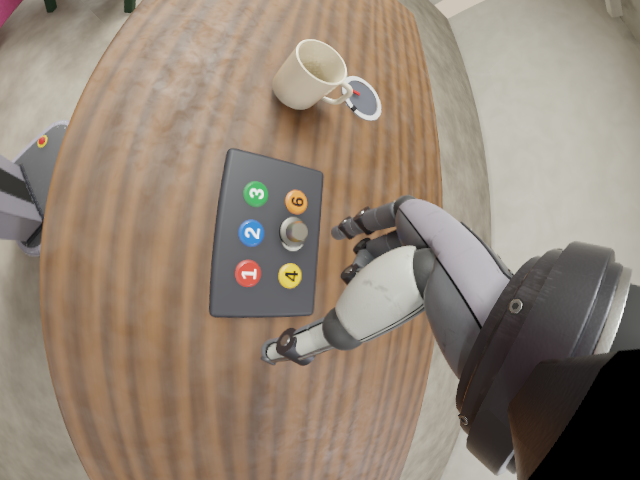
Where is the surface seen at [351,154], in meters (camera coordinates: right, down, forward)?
(0.064, -0.175, 0.489)

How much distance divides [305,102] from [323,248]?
263 millimetres

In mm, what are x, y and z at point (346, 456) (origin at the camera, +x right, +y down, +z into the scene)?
(66, 540, 458)

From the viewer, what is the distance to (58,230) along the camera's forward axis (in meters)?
0.208

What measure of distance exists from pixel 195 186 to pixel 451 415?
361.9 cm

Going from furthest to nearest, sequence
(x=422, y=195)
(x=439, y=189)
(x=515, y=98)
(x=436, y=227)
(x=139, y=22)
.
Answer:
1. (x=515, y=98)
2. (x=439, y=189)
3. (x=422, y=195)
4. (x=139, y=22)
5. (x=436, y=227)

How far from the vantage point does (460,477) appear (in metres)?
2.245

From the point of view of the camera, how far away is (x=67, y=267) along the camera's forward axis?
0.704 ft

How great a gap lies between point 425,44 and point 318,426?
12.474 ft

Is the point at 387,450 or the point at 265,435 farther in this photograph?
the point at 387,450

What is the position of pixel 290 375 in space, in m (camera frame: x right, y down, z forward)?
(-0.052, 0.239, 0.395)

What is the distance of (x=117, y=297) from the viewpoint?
10.10 inches

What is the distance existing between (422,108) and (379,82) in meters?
0.196

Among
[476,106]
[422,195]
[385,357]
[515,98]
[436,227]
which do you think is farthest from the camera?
[476,106]

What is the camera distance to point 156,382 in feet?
0.895

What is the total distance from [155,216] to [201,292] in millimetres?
126

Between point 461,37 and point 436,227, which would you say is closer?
point 436,227

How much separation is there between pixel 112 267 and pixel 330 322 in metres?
0.328

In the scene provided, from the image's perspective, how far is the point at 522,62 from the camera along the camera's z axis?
224.9 centimetres

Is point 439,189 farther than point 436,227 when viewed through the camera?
Yes

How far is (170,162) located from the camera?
0.305 meters

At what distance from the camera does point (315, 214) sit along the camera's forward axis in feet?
1.396

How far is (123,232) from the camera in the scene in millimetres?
267
